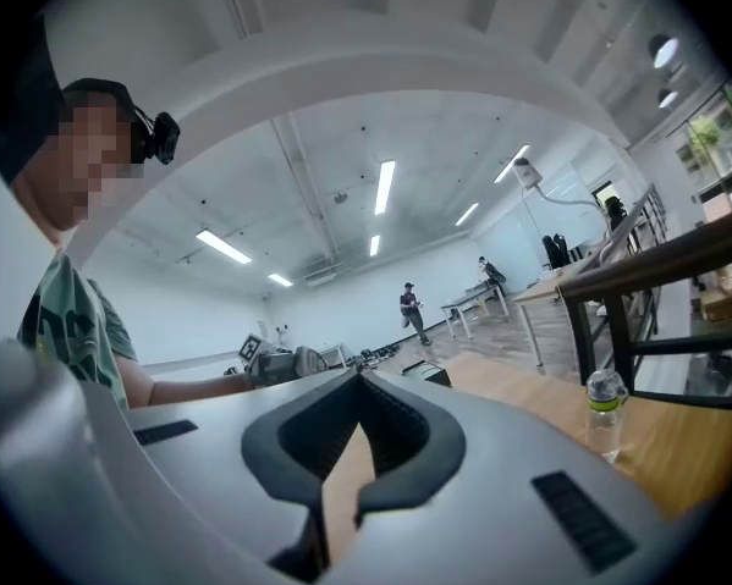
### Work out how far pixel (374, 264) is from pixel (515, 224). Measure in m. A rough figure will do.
4.5 m.

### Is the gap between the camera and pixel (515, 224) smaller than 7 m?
Yep.

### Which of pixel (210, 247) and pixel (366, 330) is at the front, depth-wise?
Pixel (210, 247).

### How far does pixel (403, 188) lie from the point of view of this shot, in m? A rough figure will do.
4.0 m.

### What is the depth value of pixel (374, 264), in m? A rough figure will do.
5.8 m.

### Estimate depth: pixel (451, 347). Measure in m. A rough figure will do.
3.4 m.

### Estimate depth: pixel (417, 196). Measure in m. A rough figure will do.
4.5 m.

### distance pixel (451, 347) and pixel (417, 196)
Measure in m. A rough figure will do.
3.9 m.

